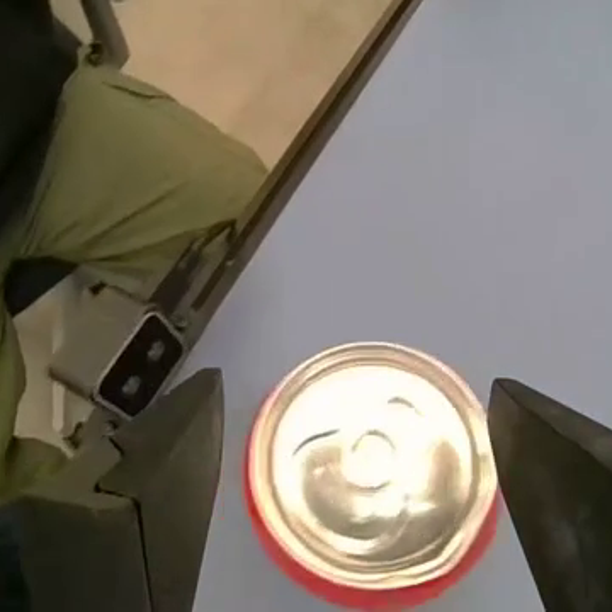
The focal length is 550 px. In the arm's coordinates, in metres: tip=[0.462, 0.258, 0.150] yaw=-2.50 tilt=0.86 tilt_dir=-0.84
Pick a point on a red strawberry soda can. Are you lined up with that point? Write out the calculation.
Red strawberry soda can: at (373, 468)
Going straight down, the gripper lands at: (367, 429)
Gap right in the picture ≈ 0.001 m
Gap up in the picture ≈ -0.008 m
Picture right, in the arm's axes = (cos(yaw), sin(yaw)) = (cos(-2.50), sin(-2.50)) = (-0.801, -0.598)
Picture up, in the arm's axes = (-sin(yaw), cos(yaw)) = (0.598, -0.801)
Move = gap right * picture right + gap up * picture up = 0.001 * (-0.801, -0.598) + (-0.008) * (0.598, -0.801) = (-0.006, 0.006) m
New position = tip + move = (0.462, 0.258) + (-0.006, 0.006) = (0.456, 0.264) m
Distance to move = sqrt((-0.006)^2 + 0.006^2) = 0.008 m
Lined up (within 0.02 m)? 0.008 < 0.02, so yes
